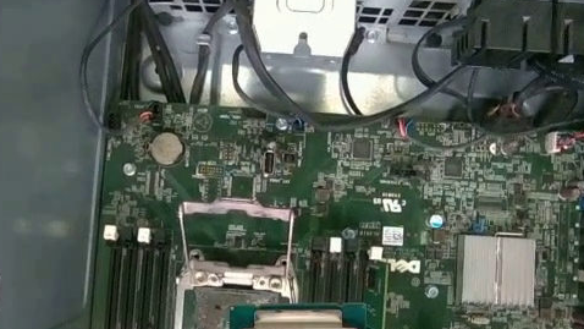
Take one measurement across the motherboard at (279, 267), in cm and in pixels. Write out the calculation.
Actual size ≈ 30.5 cm
Endpoints: (95, 260), (582, 281)
Apparent size = √((582 - 95)² + (281 - 260)²) = 487 px
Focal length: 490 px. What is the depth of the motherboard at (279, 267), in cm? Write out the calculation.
Depth = focal length × actual size / apparent size = 490 × 30.5 / 487 = 30.7 cm
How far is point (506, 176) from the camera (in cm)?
30.4
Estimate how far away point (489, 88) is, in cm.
31.4
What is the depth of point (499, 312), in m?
0.299
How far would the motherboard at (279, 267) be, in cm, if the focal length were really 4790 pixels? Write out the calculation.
Depth = focal length × actual size / apparent size = 4790 × 30.5 / 487 = 300.0 cm
